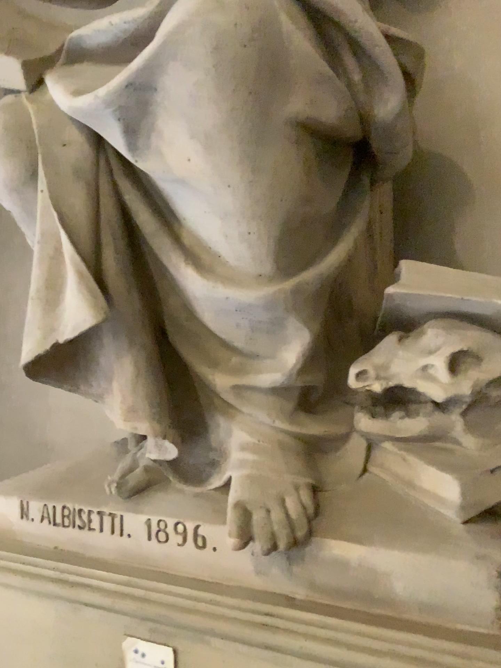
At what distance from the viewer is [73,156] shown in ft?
4.17

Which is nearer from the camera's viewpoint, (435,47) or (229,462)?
(229,462)

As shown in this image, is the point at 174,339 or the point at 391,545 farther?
the point at 174,339

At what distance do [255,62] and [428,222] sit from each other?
1.18 m

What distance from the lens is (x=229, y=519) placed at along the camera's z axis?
1.18 m

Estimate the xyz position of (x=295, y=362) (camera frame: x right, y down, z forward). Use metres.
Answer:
(0.10, 0.07, 1.27)

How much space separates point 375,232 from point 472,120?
61cm

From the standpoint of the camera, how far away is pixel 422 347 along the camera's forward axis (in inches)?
48.4

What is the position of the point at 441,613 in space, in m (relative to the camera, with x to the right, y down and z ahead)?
(0.36, 0.53, 1.05)

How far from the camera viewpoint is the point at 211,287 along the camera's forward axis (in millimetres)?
1190

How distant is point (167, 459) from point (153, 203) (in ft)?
2.02

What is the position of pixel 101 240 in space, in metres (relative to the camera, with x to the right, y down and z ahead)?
(-0.34, -0.21, 1.27)

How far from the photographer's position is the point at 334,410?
1.42 meters

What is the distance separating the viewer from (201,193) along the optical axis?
1.13 m

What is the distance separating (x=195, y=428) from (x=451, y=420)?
633mm

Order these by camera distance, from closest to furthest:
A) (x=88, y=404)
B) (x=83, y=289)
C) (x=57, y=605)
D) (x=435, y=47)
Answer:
1. (x=83, y=289)
2. (x=57, y=605)
3. (x=435, y=47)
4. (x=88, y=404)

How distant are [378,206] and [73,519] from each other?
1.26 meters

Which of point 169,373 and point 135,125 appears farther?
point 169,373

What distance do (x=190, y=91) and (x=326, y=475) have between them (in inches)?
35.1

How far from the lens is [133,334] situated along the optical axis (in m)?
1.26

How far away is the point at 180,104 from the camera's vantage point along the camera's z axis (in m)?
1.04

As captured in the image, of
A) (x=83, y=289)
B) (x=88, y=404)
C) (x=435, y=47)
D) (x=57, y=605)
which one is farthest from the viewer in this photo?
(x=88, y=404)

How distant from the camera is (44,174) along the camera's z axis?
1.27m
